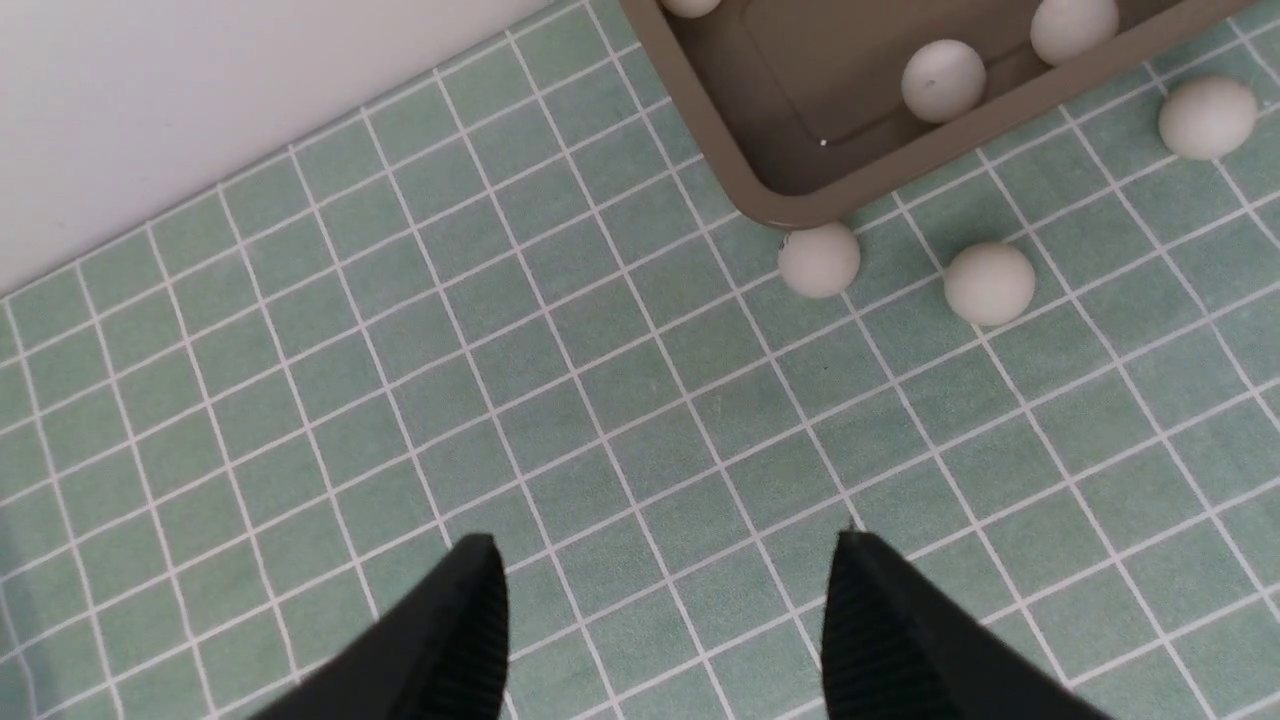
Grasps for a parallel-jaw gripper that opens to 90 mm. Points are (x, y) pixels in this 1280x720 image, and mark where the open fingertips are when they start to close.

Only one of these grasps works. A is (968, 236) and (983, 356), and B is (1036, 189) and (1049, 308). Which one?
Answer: A

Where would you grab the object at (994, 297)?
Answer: [[926, 263], [1040, 327]]

